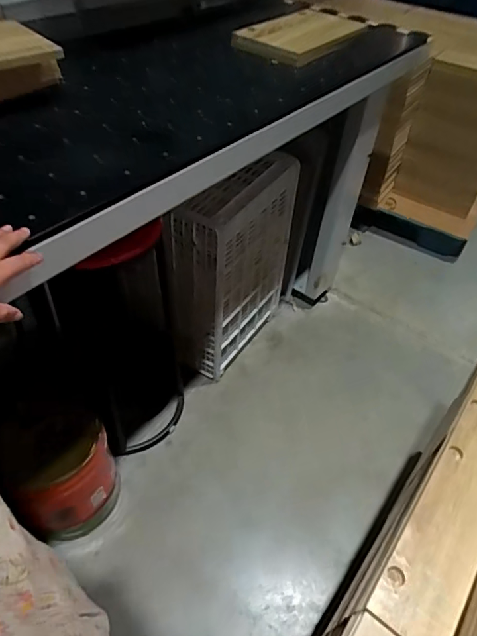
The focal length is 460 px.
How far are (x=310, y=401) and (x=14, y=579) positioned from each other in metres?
1.393

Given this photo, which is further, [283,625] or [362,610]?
[283,625]

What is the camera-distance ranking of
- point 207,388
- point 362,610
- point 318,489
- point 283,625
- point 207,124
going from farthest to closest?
point 207,388, point 318,489, point 283,625, point 207,124, point 362,610

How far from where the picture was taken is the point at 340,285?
2050 mm

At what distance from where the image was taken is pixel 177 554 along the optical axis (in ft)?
3.985

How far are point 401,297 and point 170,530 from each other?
4.755 ft

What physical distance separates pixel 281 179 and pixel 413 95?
0.884 m

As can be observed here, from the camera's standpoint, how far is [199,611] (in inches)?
43.58

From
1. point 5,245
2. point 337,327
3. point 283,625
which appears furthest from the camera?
point 337,327

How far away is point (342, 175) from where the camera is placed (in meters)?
1.511

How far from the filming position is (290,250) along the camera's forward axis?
5.701ft

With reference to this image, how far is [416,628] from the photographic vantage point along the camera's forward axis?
1.968 ft

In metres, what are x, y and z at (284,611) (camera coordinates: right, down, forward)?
(0.112, 0.714, 1.118)

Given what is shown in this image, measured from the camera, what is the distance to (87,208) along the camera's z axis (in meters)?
0.655

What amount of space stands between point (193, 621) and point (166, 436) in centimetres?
48.7

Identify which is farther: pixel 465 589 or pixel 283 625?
pixel 283 625

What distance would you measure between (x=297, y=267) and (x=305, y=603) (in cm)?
112.7

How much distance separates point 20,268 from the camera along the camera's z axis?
0.551m

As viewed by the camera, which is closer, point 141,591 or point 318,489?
point 141,591

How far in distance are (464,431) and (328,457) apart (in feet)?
2.177

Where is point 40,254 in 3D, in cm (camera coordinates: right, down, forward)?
(-25.5, -8.2, 58.9)

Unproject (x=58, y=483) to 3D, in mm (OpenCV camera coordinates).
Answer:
(-387, 355, 986)

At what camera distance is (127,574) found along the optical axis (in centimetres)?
115.0
